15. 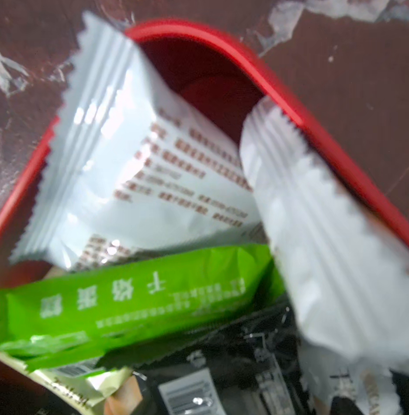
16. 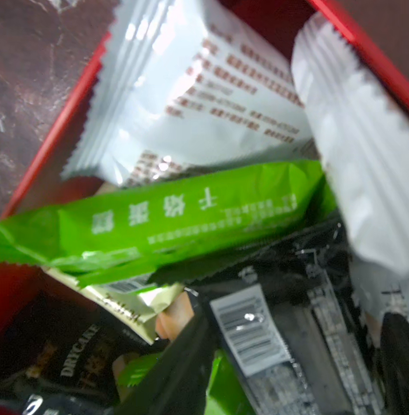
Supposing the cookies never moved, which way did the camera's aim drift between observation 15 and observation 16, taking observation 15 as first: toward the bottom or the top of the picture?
the bottom
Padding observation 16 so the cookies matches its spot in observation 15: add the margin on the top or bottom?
top
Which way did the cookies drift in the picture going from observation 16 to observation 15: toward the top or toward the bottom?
toward the bottom
